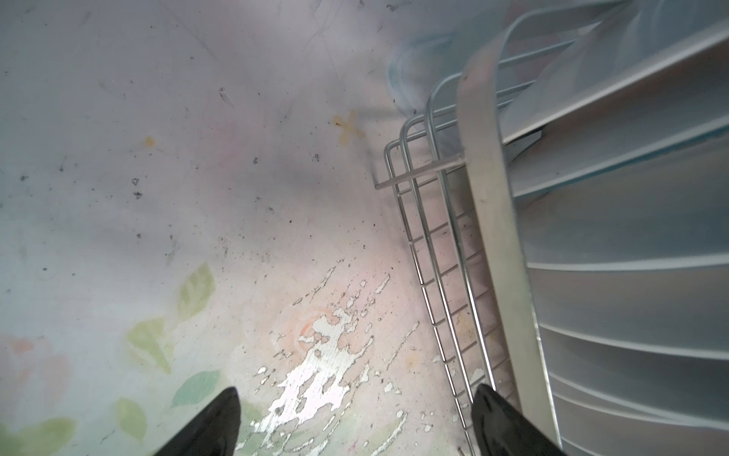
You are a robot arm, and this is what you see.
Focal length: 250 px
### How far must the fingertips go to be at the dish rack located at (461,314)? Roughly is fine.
About 162 mm.

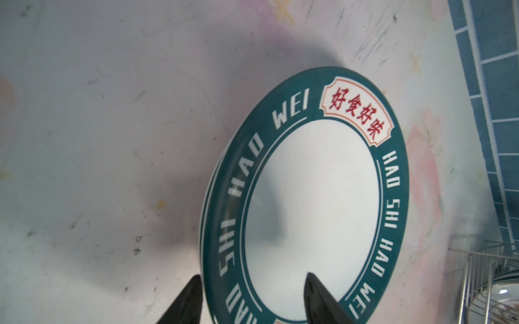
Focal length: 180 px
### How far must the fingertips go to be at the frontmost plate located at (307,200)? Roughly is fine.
About 68 mm.

